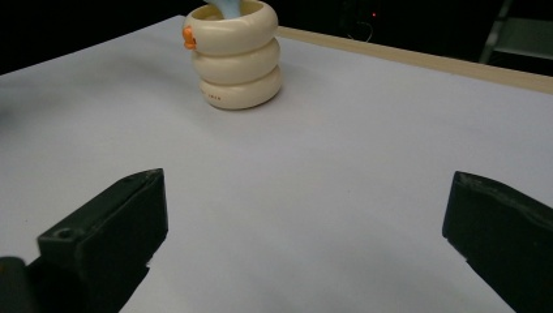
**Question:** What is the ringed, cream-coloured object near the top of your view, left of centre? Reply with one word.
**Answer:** Container

**Question:** which one closer to camera, the spot at pixel (476, 137) or the spot at pixel (326, 18)?
**Answer:** The spot at pixel (476, 137)

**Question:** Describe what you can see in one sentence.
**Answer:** A cream container made of stacked rounded rings, with a small orange detail and something pale blue inside, stands on a white tabletop beyond two black gripper fingers.

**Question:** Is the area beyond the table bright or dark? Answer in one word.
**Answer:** Dark

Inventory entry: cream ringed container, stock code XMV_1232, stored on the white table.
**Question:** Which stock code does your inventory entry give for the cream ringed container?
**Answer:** The stock code is XMV_1232.

